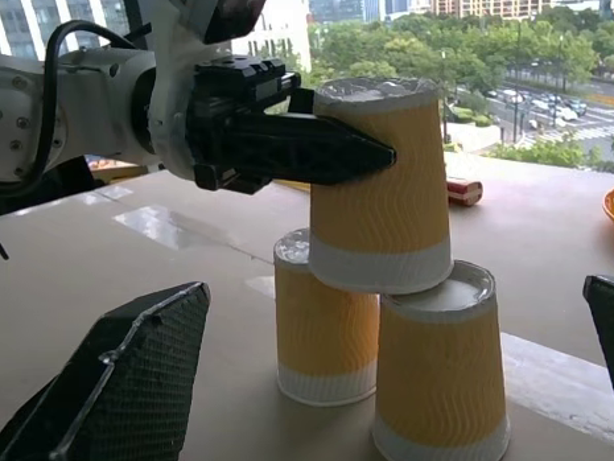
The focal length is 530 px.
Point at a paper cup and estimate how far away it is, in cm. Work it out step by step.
Position in the image: (440, 418)
Opposite edges: (377, 379), (502, 366)
Size in the image = sqrt((502 - 377)^2 + (379 - 366)^2) = 126 px
Actual size: about 5.7 cm
Distance from the camera = focal length * actual size / size in the image = 530 * 5.7 / 126 = 24.0 cm
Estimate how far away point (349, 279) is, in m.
0.23
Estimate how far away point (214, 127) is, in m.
0.23
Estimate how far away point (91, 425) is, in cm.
6.1
